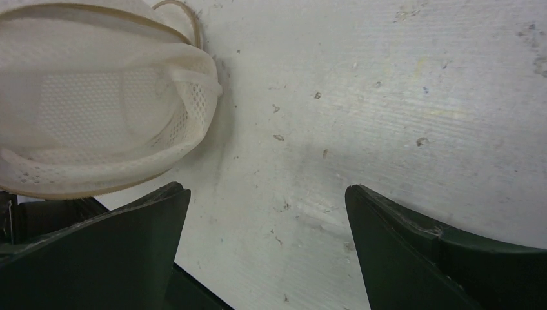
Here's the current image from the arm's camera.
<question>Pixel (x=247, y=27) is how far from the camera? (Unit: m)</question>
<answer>about 0.250 meters</answer>
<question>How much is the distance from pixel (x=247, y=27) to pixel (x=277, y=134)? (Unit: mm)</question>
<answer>about 104 millimeters</answer>
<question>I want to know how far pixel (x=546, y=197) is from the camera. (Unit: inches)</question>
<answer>about 5.3 inches</answer>
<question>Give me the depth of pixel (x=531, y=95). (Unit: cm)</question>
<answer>about 13.8 centimeters</answer>
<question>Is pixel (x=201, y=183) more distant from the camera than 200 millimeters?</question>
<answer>yes</answer>
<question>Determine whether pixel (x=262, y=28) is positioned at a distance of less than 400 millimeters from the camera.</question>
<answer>yes</answer>
